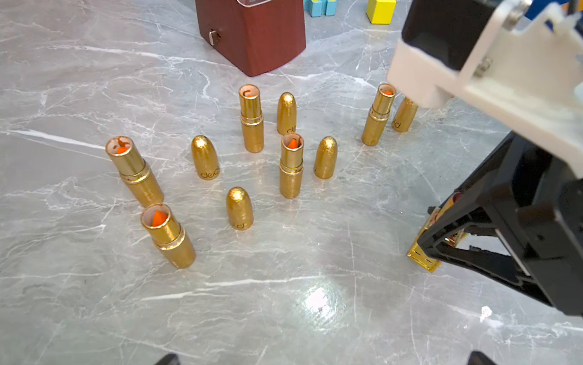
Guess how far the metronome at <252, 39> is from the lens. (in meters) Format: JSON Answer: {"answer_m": 0.316}
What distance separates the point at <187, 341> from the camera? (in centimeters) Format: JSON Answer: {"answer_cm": 19.3}
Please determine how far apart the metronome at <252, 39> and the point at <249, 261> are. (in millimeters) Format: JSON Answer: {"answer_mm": 214}
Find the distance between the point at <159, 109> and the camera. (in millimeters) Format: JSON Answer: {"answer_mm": 307}
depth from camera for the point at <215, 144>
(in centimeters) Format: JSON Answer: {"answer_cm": 28.7}
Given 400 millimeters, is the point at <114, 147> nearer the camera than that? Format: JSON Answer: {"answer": true}
